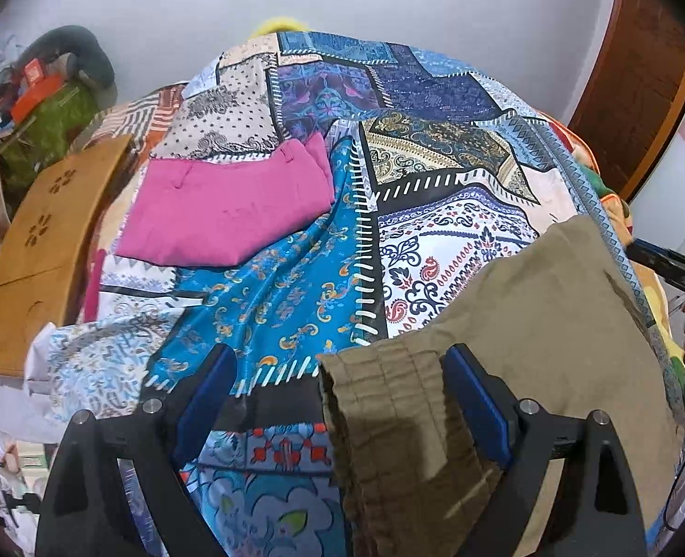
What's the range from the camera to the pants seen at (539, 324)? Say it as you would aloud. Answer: fifteen centimetres
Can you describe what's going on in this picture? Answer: A black two-fingered gripper with blue pads reaches over a bed covered with a colorful patchwork-style spread. A folded pink cloth item lies toward the far left of the bed, and a larger olive-brown piece of clothing is spread out on the right. Wooden furniture and a pale wall can be seen around the bed.
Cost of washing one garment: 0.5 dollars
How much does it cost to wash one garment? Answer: Washing one garment costs 0.5 dollars.
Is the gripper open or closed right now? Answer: It's open.
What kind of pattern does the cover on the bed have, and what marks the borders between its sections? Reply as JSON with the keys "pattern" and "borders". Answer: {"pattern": "patchwork of floral and paisley prints", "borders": "black bands with white stitch-like dashes"}
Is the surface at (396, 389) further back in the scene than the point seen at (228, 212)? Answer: no
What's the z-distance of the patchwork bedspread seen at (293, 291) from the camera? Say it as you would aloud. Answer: twenty-one centimetres
